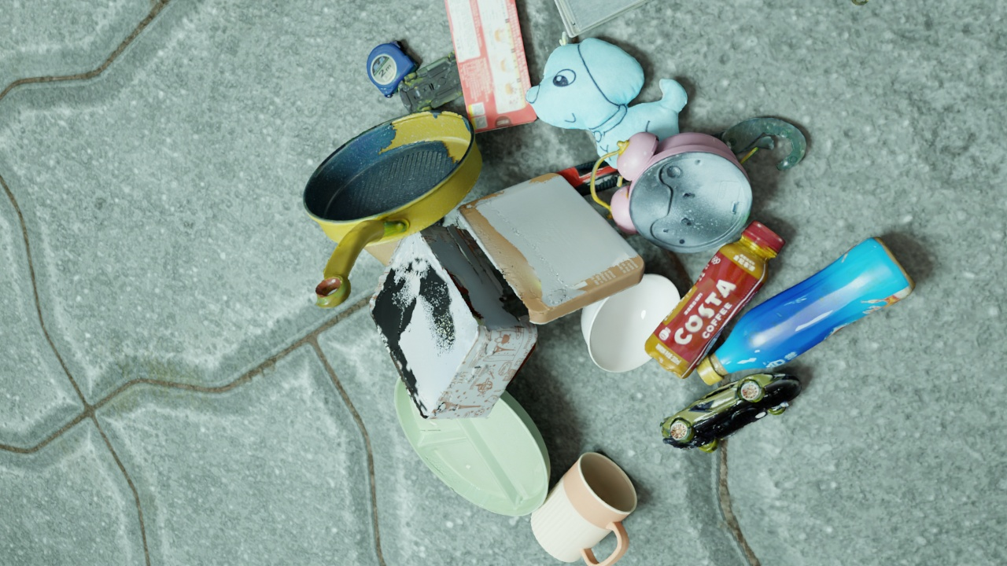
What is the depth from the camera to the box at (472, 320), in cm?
73.6
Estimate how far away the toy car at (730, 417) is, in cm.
77.1
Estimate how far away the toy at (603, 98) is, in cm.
75.6
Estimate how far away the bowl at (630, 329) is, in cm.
78.6
